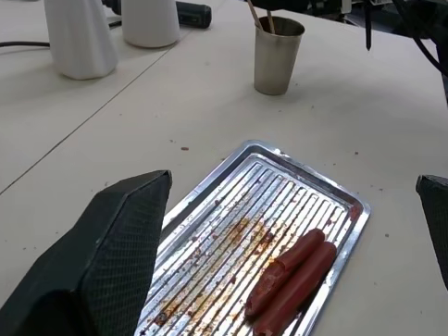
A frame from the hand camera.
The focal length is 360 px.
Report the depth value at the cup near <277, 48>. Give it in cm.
42.0 cm
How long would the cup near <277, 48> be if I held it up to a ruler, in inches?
3.7 in
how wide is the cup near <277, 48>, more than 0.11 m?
No
